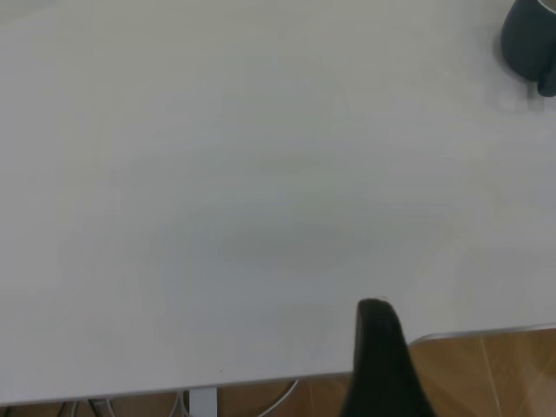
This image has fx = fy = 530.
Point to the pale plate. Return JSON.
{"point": null}

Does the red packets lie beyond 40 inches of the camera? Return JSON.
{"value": null}

Checking: how far is the point at 109,120 from my camera right now in inches? Round it. Return JSON.
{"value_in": 21}

How far into the scene is the point at 494,221, counting from the camera in inches? Round it. Return JSON.
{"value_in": 19}

